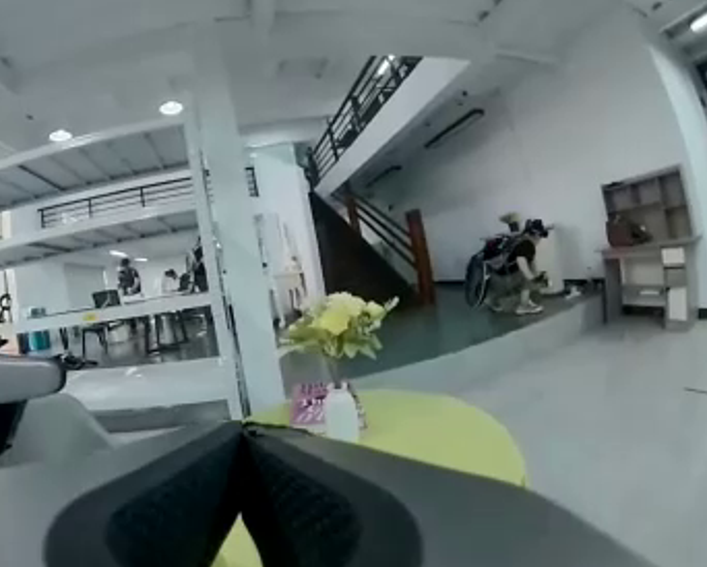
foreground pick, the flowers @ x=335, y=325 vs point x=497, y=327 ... flowers @ x=335, y=325
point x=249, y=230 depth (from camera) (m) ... 1.70
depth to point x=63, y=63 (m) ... 1.24
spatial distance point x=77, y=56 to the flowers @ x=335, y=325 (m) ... 2.57
